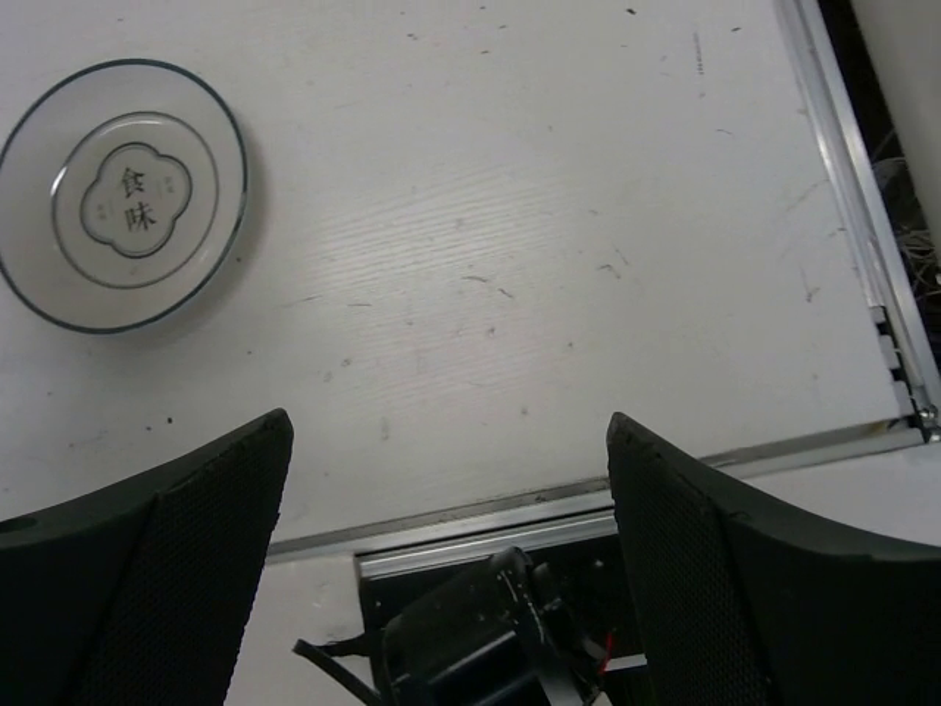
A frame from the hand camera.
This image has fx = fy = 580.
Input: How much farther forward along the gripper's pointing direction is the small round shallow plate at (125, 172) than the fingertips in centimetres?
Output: 28.3
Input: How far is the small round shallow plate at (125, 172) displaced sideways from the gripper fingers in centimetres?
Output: 24.6 to the left
